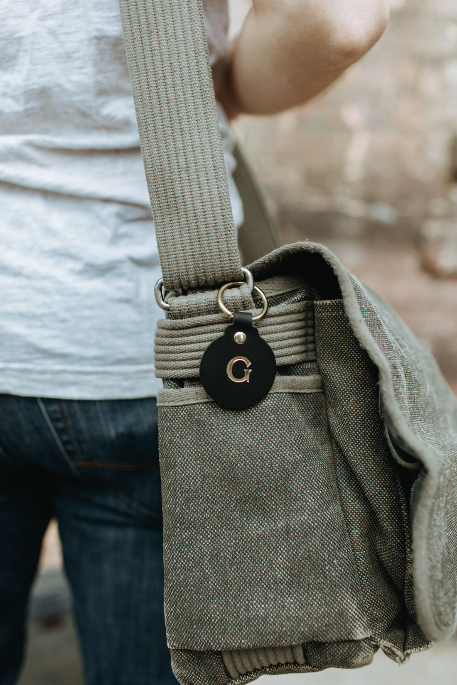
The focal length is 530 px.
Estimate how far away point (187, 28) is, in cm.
33.5
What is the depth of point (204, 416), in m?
0.33
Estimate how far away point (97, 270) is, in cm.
40.5
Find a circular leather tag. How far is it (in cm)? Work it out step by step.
Position in the image: (238, 365)
Edge pixels: (232, 407), (246, 312)
Size in the image = √((246 - 232)² + (407 - 312)²) = 96 px
Real size ≈ 6.0 cm
Depth = focal length × real size / size in the image = 530 × 6.0 / 96 = 33.1 cm
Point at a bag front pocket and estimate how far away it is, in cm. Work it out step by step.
Position in the image: (255, 524)
Edge pixels: (236, 411), (273, 643)
Size in the image = √((273 - 236)² + (643 - 411)²) = 235 px
Real size ≈ 14.8 cm
Depth = focal length × real size / size in the image = 530 × 14.8 / 235 = 33.4 cm
